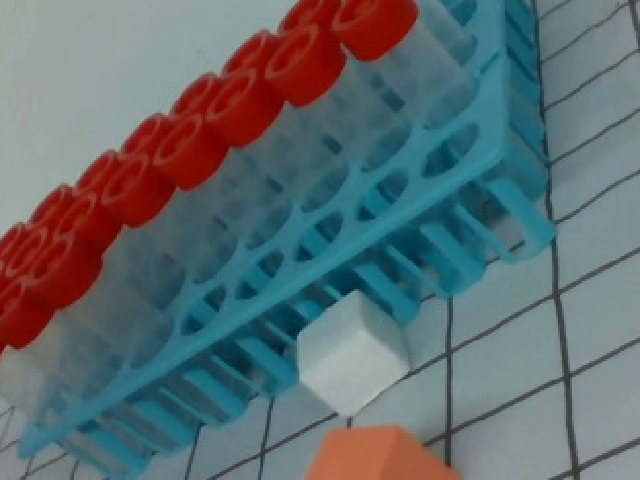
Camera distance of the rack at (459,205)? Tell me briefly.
From where the picture was taken, the rack at (459,205) is about 42 cm away.
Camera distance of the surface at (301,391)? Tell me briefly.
From where the picture was taken, the surface at (301,391) is about 48 cm away.
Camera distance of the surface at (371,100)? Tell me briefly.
From where the picture was taken, the surface at (371,100) is about 43 cm away.
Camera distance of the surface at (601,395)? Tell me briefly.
From where the picture was taken, the surface at (601,395) is about 36 cm away.
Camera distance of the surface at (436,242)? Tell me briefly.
From where the picture was taken, the surface at (436,242) is about 43 cm away.
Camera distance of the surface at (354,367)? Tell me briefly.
From where the picture was taken, the surface at (354,367) is about 43 cm away.
